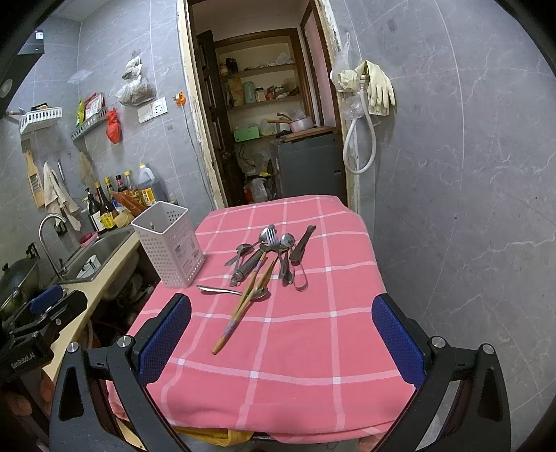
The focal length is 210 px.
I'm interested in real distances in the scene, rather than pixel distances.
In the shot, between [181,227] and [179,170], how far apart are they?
100.7 centimetres

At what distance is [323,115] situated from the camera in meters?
2.97

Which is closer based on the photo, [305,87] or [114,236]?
[114,236]

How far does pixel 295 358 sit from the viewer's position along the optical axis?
0.971 feet

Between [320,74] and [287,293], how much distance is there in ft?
10.17

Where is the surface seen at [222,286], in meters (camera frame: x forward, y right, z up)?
(0.478, -0.132, -0.127)

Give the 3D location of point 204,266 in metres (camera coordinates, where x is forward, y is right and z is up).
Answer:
(0.576, -0.210, -0.097)

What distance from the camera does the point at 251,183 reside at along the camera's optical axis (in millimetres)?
3214

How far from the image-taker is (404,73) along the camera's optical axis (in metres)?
0.67

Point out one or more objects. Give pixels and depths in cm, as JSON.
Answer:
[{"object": "pink checked cloth", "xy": [298, 347], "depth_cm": 31.3}, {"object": "white perforated utensil holder", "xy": [168, 241], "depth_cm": 44.2}, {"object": "single spoon", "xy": [229, 291], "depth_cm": 45.0}]

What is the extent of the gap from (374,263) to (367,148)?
112.3 centimetres

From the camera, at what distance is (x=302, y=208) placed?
77.9cm

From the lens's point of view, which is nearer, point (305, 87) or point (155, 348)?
point (155, 348)

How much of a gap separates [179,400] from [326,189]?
7.001 feet

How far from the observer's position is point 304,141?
6.146 ft

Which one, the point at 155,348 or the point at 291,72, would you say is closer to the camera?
the point at 155,348

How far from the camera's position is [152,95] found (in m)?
1.01

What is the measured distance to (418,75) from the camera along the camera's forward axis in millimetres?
582
